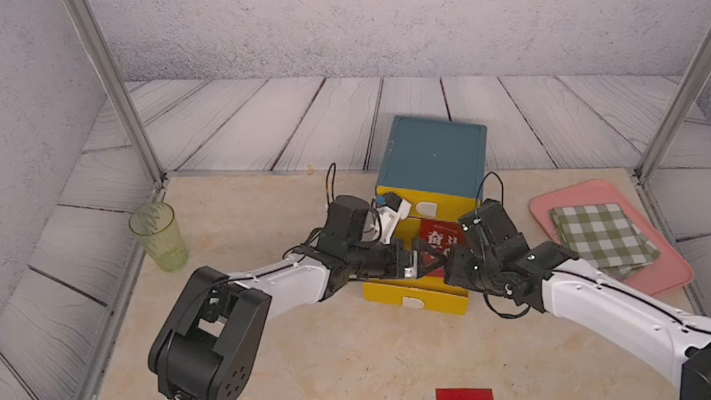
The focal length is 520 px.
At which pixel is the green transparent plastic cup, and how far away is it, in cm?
(170, 255), 103.6 cm
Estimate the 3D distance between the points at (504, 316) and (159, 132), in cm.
87.8
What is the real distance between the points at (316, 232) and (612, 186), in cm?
76.6
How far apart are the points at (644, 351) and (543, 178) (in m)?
0.773
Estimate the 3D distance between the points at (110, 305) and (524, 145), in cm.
97.9
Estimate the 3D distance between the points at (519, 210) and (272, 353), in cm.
61.2
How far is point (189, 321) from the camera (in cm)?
54.2
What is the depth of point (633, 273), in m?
1.040
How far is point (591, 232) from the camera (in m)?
1.103
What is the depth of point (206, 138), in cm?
120.2
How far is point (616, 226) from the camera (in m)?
1.105
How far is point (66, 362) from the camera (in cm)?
91.8
